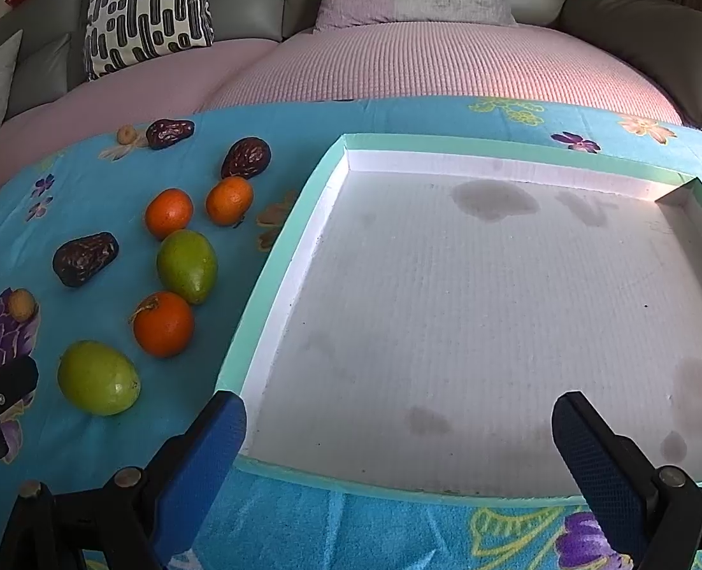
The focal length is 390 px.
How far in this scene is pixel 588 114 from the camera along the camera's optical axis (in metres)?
0.34

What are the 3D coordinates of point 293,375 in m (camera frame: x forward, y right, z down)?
(0.180, -0.027, 0.042)

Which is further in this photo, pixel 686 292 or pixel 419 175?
pixel 419 175

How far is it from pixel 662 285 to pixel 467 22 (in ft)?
2.23

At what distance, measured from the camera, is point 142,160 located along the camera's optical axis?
365mm

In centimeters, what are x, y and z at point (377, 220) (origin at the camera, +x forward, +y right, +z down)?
(24.7, 1.7, -4.1)

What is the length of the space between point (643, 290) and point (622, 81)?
1.449 feet

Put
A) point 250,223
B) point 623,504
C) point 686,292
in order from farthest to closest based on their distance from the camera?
point 250,223, point 686,292, point 623,504

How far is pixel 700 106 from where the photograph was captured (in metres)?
0.35

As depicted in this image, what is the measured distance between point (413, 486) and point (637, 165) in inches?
10.60

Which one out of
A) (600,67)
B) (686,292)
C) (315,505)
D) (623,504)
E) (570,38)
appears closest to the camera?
(623,504)

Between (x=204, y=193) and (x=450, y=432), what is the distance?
0.26 meters

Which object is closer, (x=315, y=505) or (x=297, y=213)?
(x=315, y=505)

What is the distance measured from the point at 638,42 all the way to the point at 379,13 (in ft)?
1.66

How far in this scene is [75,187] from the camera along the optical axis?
0.35 meters

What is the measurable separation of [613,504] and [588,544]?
8.2cm

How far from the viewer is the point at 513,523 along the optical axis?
12.3 centimetres

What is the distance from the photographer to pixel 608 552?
0.339 ft

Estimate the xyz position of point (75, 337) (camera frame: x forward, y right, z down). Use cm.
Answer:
(21.2, -18.5, 3.4)

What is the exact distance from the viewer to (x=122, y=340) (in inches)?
8.15

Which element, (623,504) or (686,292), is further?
(686,292)

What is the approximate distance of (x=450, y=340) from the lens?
0.597 feet

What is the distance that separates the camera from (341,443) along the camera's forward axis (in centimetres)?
15.6
